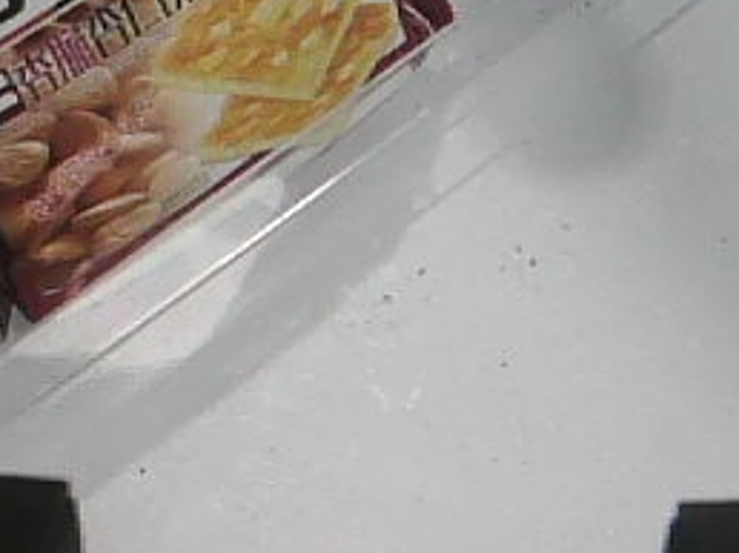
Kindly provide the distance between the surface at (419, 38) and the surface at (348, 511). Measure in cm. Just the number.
13.2

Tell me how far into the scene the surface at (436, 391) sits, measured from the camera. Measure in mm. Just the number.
362

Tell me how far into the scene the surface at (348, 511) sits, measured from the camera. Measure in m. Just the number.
0.348

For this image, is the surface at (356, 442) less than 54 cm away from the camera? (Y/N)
Y.

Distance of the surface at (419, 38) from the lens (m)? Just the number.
0.390

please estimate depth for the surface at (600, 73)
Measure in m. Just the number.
0.407

